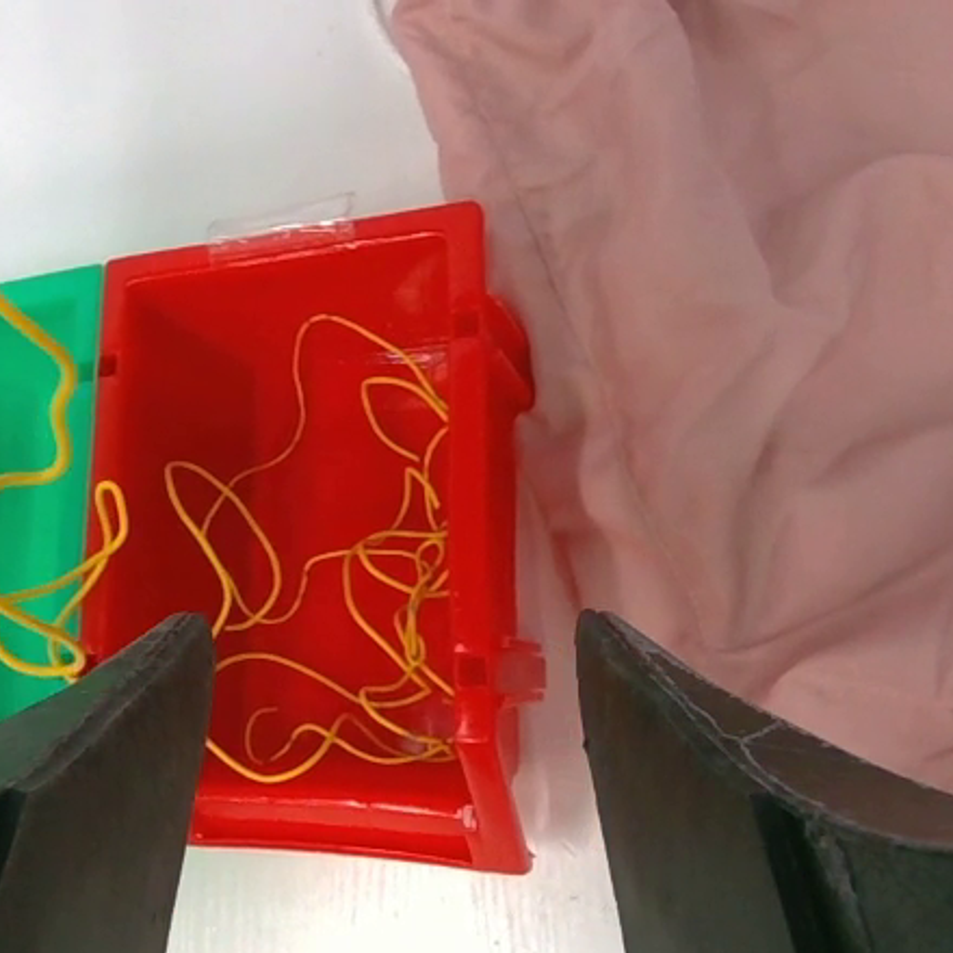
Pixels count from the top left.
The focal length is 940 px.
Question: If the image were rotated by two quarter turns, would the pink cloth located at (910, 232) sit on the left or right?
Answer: Left.

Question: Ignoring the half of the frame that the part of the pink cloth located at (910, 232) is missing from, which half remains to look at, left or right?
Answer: Right.

